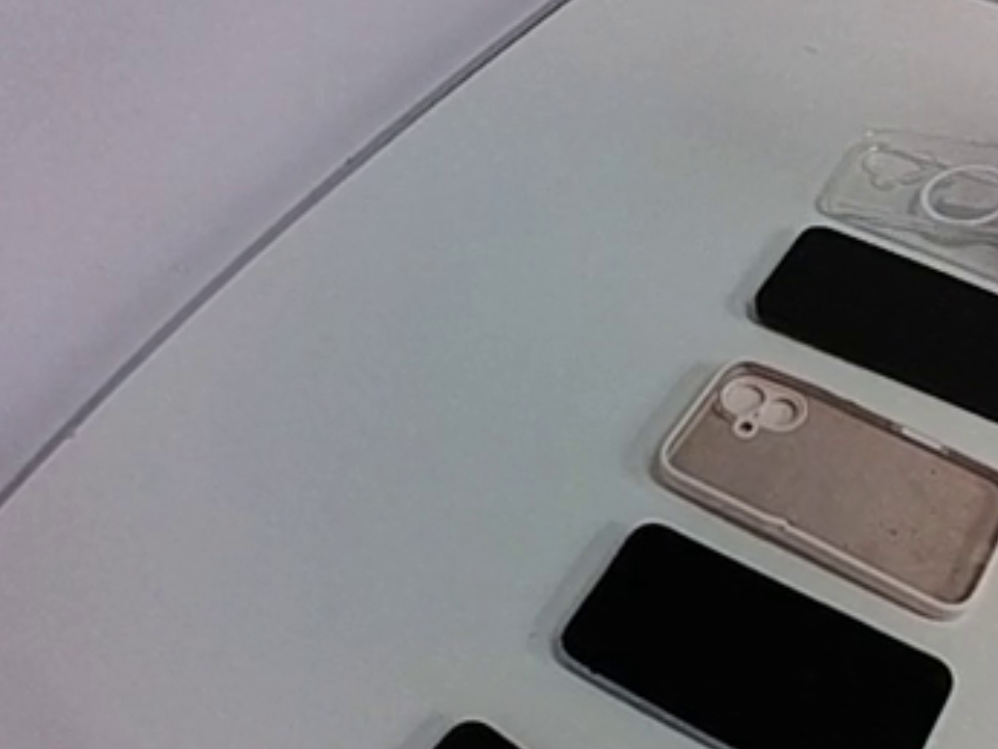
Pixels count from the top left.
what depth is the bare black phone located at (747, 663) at 37.0 centimeters
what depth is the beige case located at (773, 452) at 43.5 centimeters
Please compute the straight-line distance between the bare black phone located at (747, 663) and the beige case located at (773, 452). 10.4 centimeters
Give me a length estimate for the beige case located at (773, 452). 14.9 centimeters
